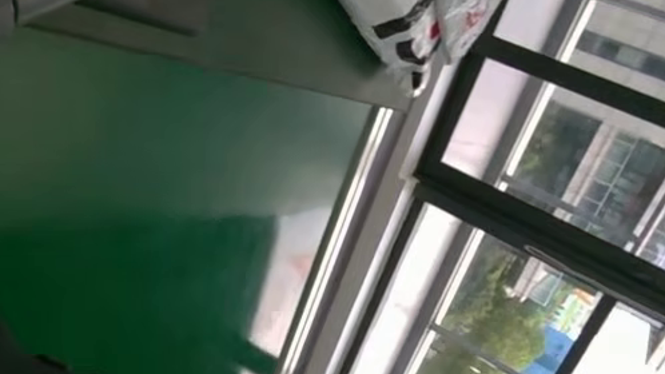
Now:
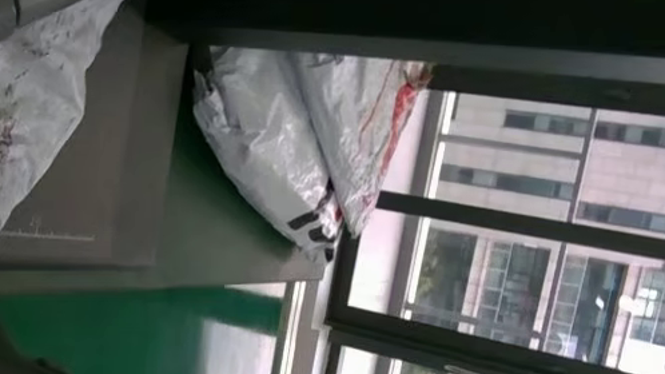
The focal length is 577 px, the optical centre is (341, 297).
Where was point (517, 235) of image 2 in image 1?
[647, 126]
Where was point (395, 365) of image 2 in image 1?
[477, 235]
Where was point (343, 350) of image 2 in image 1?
[426, 207]
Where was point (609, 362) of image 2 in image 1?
out of view
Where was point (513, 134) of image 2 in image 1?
out of view
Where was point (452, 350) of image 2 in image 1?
[539, 233]
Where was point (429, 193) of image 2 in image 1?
[562, 56]
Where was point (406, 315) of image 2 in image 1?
[501, 187]
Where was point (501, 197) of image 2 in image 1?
[643, 80]
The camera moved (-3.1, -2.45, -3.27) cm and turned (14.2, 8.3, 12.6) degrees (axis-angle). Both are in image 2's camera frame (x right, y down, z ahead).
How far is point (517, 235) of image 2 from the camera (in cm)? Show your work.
Same point in image 1: (647, 126)
Lens distortion: small
Corrected for the turn = (647, 126) rotated by (-14.2, -8.3, -12.6) degrees = (511, 231)
Shift in x = 511 - 517 = -6 px, too small to triangulate
Depth ≈ 239.8 cm
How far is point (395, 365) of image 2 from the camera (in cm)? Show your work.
Same point in image 1: (477, 235)
Lens distortion: small
Corrected for the turn = (477, 235) rotated by (-14.2, -8.3, -12.6) degrees = (391, 359)
Shift in y = 359 - 365 = -6 px, too small to triangulate
Depth ≈ 255.6 cm
